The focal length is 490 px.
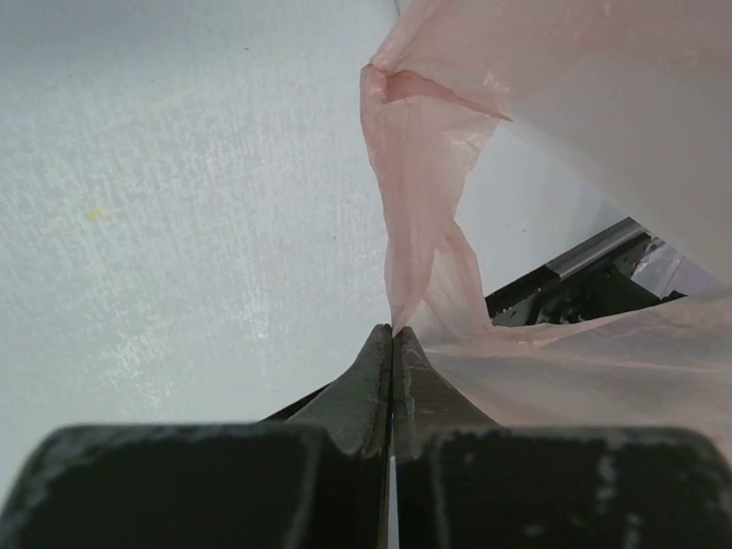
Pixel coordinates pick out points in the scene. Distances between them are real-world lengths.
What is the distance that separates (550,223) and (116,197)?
0.318 metres

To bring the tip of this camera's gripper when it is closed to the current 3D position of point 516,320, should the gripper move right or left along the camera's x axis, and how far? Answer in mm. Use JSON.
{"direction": "right", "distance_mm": 131}

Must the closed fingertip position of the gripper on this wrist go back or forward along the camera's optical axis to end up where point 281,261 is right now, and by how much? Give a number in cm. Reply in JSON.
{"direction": "forward", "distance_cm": 9.0}

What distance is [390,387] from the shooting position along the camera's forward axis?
97 mm

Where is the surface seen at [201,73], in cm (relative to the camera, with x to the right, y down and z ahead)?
(-5.5, -6.7, 16.8)

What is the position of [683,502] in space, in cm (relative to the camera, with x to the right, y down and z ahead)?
(1.9, 1.4, 2.9)

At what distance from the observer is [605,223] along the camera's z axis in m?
0.458

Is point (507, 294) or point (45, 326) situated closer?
point (45, 326)

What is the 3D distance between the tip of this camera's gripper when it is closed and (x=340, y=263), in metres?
0.121

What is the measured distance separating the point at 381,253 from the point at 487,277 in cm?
12.9

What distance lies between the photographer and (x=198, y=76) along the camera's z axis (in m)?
0.168

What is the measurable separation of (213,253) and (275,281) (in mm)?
39

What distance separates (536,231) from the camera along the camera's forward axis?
0.382 m

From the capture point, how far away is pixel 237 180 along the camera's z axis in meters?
0.199

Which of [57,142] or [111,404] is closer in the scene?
[57,142]

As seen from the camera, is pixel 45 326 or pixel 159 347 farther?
pixel 159 347

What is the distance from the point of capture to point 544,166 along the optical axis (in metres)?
0.335

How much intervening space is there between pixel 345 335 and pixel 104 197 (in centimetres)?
16.7

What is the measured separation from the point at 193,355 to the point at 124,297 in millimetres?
51

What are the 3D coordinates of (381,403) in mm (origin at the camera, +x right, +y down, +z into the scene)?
(3, 23, 87)

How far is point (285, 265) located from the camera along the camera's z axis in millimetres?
242

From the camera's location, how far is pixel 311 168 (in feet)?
0.715

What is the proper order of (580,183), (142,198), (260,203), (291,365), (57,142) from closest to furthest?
(57,142), (142,198), (260,203), (291,365), (580,183)

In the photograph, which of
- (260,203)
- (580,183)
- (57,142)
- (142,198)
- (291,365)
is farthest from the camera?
(580,183)

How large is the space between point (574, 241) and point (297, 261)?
30.0cm

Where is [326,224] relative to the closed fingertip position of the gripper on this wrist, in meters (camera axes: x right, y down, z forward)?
(-0.027, -0.043, 0.094)

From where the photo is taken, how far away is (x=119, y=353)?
21.4cm
